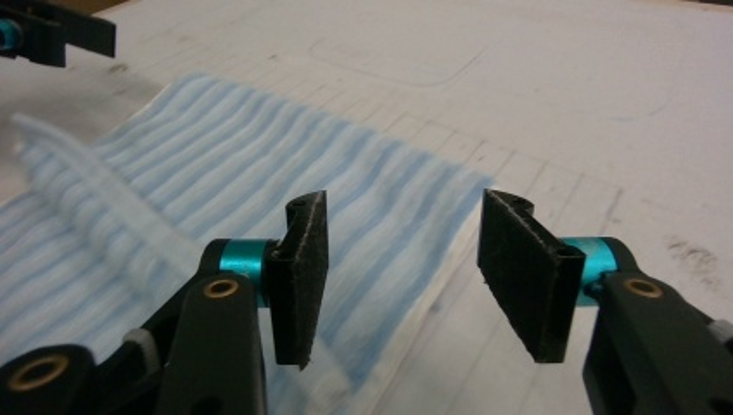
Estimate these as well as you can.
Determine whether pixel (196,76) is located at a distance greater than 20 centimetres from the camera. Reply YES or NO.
YES.
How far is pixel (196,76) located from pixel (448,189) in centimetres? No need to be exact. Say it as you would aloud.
Twenty-five centimetres.
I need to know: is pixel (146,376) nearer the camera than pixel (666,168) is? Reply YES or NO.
YES.
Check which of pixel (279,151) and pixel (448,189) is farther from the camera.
Pixel (279,151).
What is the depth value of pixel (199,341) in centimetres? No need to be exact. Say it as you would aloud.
Six centimetres.
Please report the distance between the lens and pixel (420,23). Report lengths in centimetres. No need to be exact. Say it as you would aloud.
Thirty-six centimetres.
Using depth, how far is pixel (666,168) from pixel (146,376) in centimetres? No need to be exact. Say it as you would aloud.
Twenty-five centimetres.
